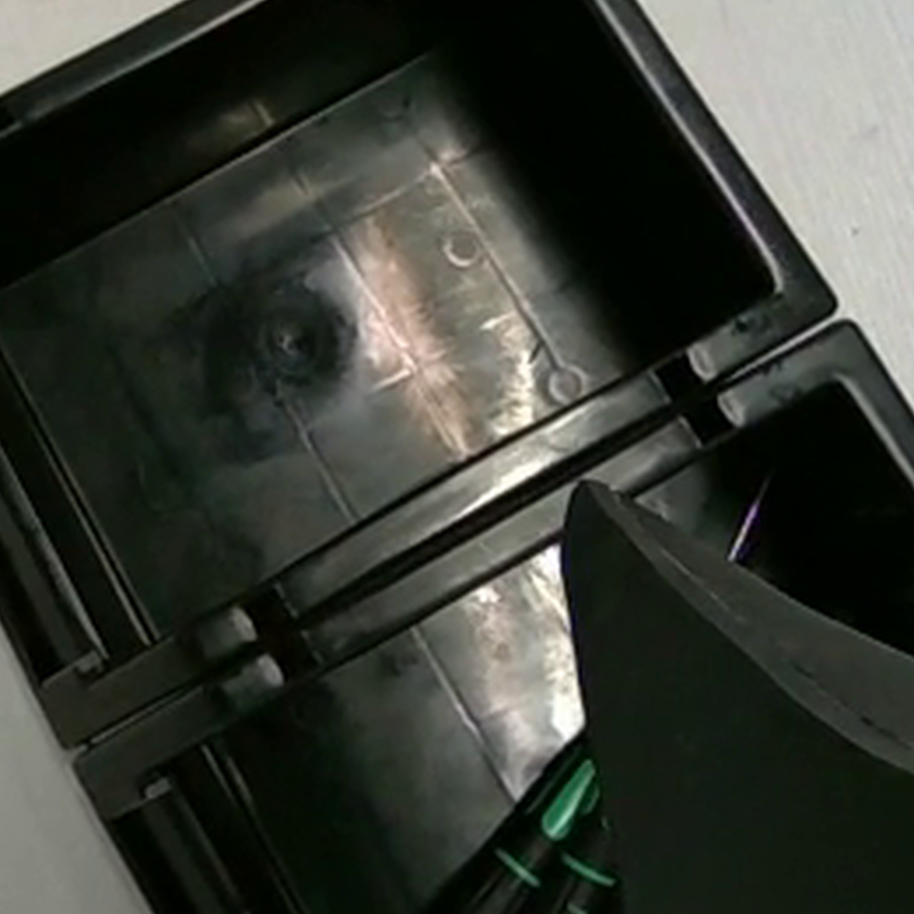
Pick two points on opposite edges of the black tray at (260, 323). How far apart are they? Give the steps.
Real span: about 18.0 cm
Edge pixels: (62, 738), (803, 259)
Span in the image = sqrt((803 - 62)^2 + (738 - 259)^2) = 882 px
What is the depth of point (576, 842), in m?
0.30
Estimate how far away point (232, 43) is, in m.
0.29
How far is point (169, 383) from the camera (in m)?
0.34
